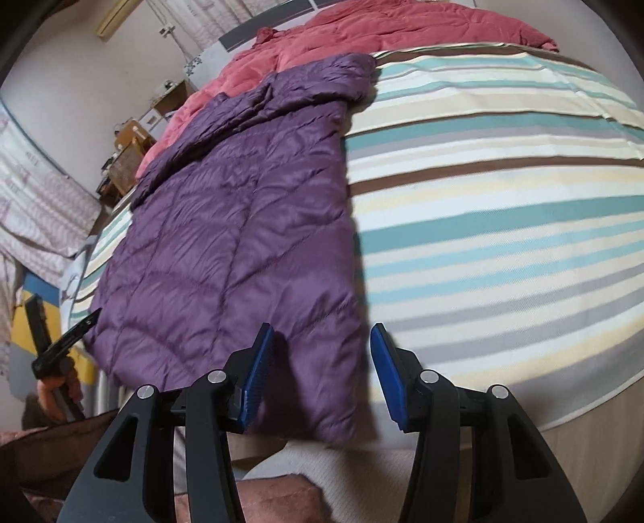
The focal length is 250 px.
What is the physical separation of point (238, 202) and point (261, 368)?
15.1 centimetres

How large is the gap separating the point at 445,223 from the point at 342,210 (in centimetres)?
6.8

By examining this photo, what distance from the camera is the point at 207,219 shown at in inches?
7.78

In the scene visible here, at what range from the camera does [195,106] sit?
0.79m

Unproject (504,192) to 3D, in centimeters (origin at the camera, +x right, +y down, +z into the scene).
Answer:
(12.5, -5.3, 13.2)

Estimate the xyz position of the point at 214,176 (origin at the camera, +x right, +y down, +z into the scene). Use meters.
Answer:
(-0.119, -0.100, 0.238)

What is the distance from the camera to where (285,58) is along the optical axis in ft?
2.01

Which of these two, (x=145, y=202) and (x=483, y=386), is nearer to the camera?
(x=483, y=386)

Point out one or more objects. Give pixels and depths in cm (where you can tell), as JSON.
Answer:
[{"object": "patterned curtain", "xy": [36, 200]}, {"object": "striped sheet", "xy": [503, 200], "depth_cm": 13.1}]

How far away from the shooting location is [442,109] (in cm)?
19.3

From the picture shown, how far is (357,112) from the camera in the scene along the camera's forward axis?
0.786ft

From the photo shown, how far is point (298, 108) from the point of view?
0.26 m

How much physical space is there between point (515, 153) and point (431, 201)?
9.7 centimetres

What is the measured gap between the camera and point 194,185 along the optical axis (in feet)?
0.81

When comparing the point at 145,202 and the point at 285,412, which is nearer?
the point at 285,412

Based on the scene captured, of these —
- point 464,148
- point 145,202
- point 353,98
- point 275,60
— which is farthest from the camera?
point 275,60

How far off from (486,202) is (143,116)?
8.468 feet

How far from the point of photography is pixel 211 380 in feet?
0.23
